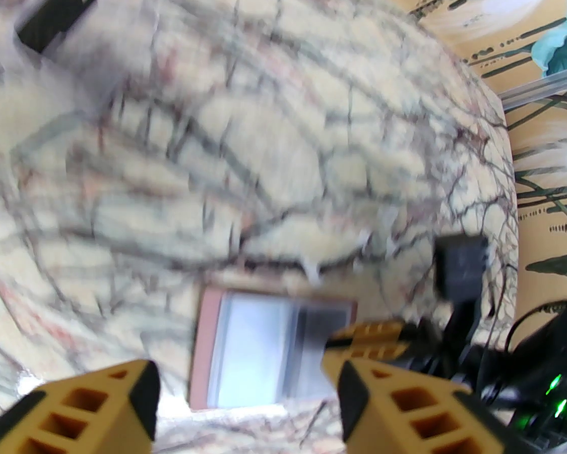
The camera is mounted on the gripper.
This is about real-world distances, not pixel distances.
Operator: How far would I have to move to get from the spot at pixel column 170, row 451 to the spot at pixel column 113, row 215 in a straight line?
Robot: 20.0 cm
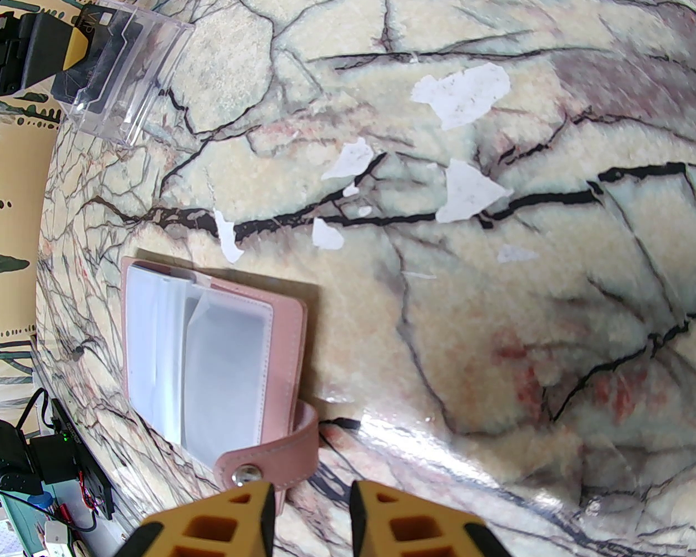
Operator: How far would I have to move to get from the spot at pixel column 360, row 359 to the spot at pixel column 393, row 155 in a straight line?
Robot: 7.4 cm
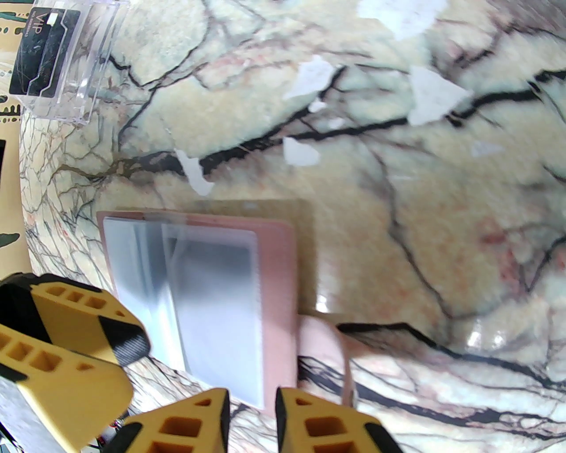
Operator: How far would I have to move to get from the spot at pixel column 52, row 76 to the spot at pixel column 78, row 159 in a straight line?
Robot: 8.3 cm
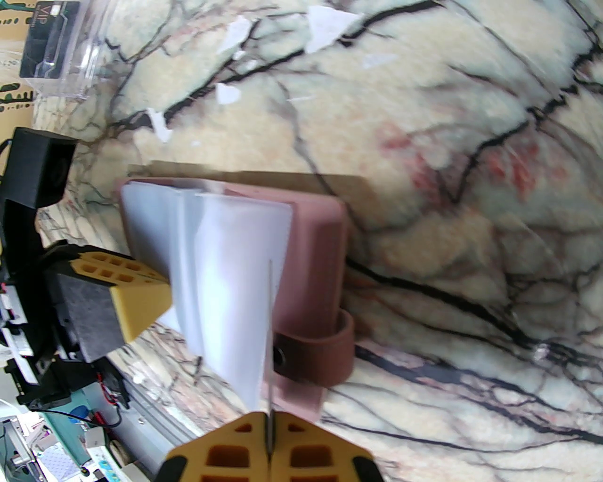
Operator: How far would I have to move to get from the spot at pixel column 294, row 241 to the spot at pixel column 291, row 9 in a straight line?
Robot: 9.4 cm
